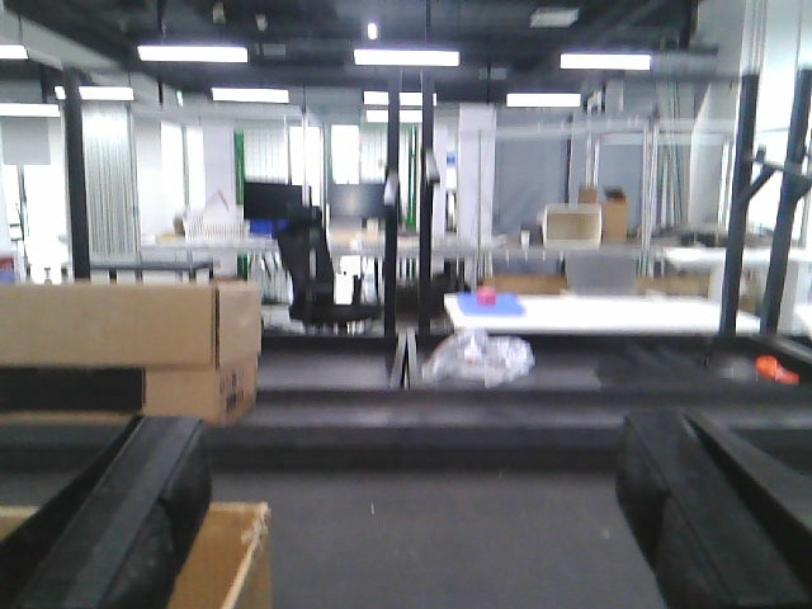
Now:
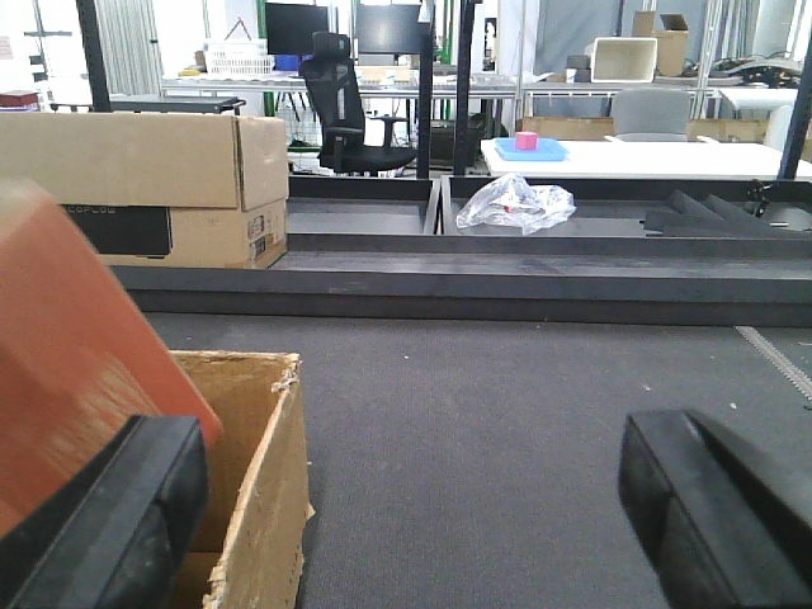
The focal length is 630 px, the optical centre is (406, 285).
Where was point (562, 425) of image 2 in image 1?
[525, 575]
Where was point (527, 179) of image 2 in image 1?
[488, 334]
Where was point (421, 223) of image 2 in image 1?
[388, 377]
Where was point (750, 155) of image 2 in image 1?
[695, 308]
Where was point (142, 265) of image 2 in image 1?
[113, 423]
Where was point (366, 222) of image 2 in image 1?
[334, 377]
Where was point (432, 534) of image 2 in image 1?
out of view
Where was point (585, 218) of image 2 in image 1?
[544, 371]
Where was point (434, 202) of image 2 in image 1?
[400, 357]
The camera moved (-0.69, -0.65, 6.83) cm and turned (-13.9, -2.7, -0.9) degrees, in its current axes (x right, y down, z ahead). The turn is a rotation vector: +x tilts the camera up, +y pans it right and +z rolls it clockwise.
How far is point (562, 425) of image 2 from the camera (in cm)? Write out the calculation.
Match in image 1: (525, 575)
Lens distortion: small
Without the rotation = (525, 575) rotated by (13.9, 2.7, 0.9) degrees = (543, 409)
Parallax in x = 543 - 562 = -19 px
Pixels from centre = 543 - 406 = 137 px
Depth = (focal length · move right - pixels from centre · move ahead) / parallax = (630 · (-0.69) - 137 · 6.83) / (-19) = (-434.7 - 935.71) / (-19) = -1370.41 / (-19) = 72.1 cm
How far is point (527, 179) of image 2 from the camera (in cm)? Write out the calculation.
Match in image 1: (488, 334)
Lens distortion: small
Without the rotation = (488, 334) rotated by (13.9, 2.7, 0.9) degrees = (520, 181)
Parallax in x = 520 - 527 = -7 px, too small to triangulate
Depth by eye ≈ 188.5 cm
